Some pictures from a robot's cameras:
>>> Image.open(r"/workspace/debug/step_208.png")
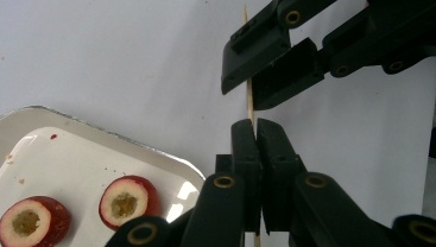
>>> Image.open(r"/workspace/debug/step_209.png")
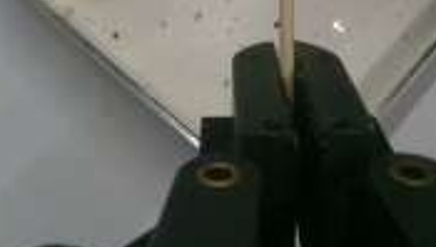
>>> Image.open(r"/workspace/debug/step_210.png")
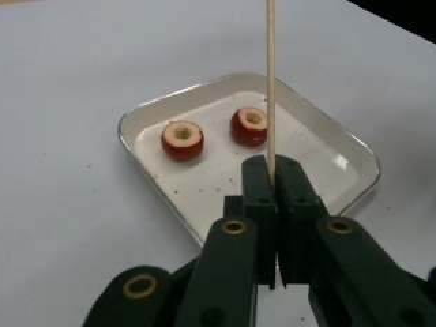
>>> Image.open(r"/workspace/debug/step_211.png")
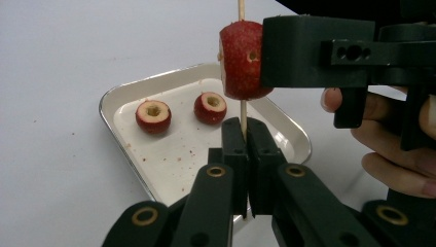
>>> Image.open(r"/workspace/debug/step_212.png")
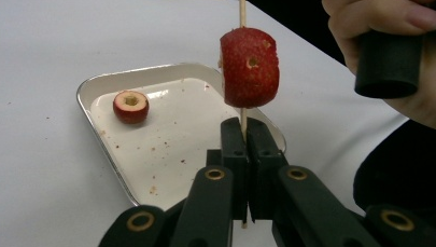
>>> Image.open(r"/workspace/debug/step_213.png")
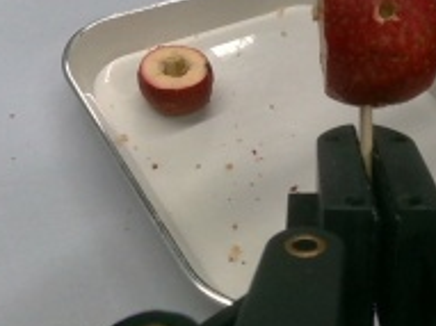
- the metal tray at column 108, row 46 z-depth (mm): 224
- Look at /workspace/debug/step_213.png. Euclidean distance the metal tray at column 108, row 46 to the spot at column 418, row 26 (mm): 169
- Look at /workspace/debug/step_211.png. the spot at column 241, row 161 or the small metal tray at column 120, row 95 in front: spot at column 241, row 161
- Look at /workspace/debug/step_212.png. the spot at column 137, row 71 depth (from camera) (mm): 231
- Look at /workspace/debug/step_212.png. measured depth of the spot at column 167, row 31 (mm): 352
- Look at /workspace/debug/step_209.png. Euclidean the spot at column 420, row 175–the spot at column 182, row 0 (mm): 126
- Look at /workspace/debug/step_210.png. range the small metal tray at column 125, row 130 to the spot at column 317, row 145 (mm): 149
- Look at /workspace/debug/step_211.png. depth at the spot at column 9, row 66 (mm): 212
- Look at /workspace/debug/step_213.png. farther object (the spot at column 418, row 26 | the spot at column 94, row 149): spot at column 94, row 149
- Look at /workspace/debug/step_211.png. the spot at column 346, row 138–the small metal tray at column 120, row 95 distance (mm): 243
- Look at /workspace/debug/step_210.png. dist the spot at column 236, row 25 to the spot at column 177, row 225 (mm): 293
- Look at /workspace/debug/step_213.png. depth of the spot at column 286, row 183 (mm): 188
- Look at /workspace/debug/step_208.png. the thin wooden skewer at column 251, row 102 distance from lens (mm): 134
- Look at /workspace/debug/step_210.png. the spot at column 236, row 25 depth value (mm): 376
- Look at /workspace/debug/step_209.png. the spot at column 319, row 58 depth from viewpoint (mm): 90
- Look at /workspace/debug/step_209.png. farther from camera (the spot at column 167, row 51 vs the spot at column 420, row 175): spot at column 167, row 51
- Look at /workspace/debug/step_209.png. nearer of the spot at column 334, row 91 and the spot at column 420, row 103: spot at column 334, row 91
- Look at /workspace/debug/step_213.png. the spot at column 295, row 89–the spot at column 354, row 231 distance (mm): 150
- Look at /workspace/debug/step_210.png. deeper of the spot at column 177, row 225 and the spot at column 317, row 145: spot at column 317, row 145
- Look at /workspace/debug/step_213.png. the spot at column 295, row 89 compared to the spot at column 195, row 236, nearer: spot at column 195, row 236
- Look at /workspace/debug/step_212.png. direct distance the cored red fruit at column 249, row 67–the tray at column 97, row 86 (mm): 175
